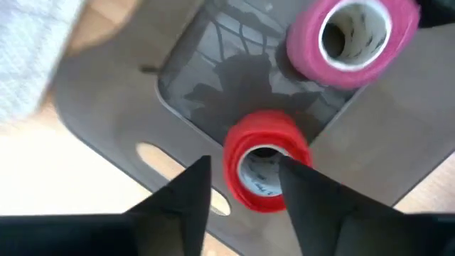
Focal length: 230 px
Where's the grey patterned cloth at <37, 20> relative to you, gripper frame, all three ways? You'd move 11.8 cm to the left, 6.6 cm up and 4.7 cm forward.
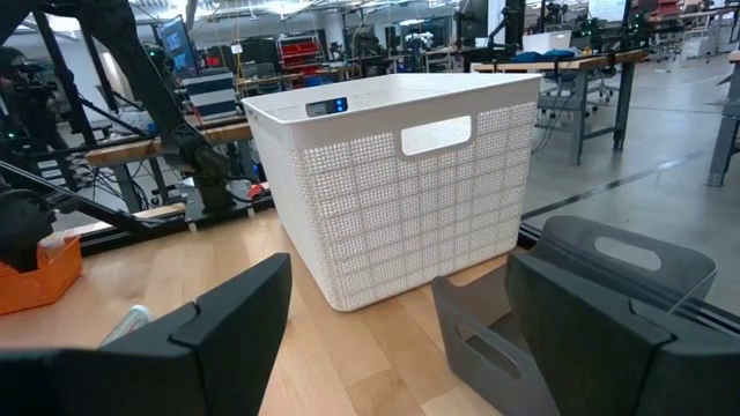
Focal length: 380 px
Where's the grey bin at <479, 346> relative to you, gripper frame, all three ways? You'd move 7.4 cm to the right, 14.4 cm down and 13.4 cm forward.
